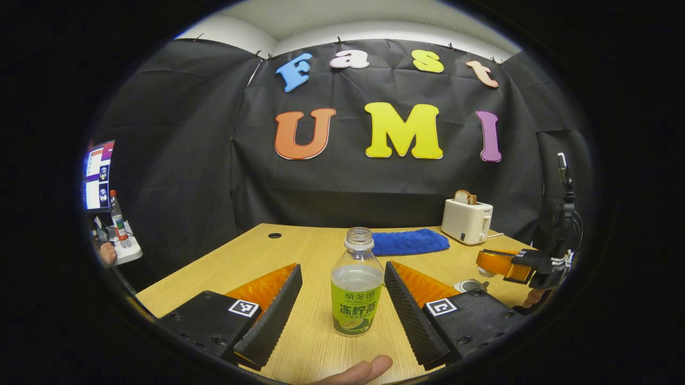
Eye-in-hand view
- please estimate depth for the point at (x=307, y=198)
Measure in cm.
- about 73.7 centimeters
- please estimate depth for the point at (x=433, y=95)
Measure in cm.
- about 61.0 centimeters
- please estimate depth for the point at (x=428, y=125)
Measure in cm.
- about 63.1 centimeters
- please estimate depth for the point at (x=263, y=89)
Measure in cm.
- about 72.7 centimeters
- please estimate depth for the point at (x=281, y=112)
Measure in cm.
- about 73.4 centimeters
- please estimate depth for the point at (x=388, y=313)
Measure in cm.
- about 21.0 centimeters
